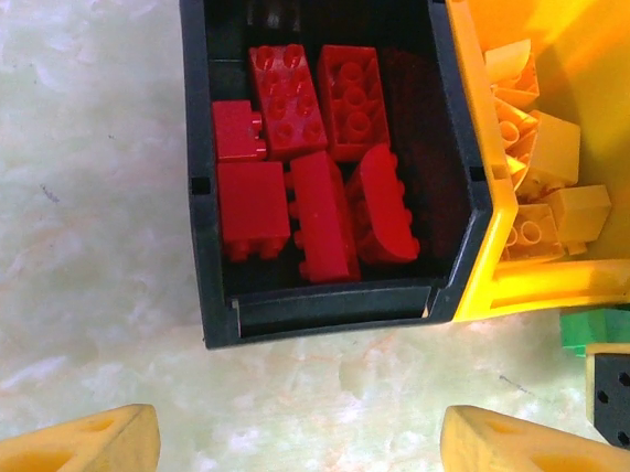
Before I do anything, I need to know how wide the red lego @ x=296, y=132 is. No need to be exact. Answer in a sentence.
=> Edge to edge, the red lego @ x=296, y=132 spans 3 centimeters.
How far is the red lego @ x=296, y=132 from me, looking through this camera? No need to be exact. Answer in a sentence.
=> The red lego @ x=296, y=132 sits 23 centimeters from the camera.
